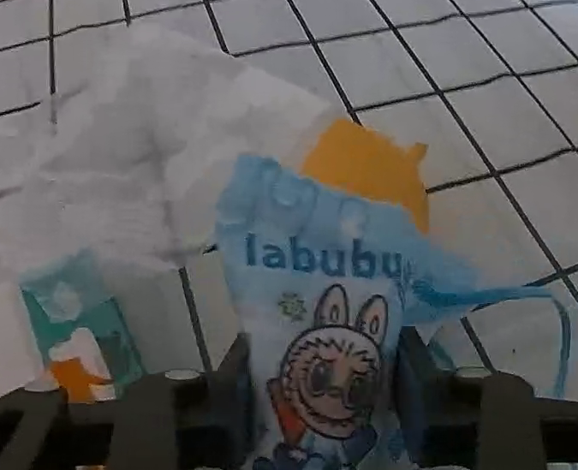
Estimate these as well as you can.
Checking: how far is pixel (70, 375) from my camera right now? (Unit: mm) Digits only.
154
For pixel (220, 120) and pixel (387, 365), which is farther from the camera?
pixel (220, 120)
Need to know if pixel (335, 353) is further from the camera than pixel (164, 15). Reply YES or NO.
NO
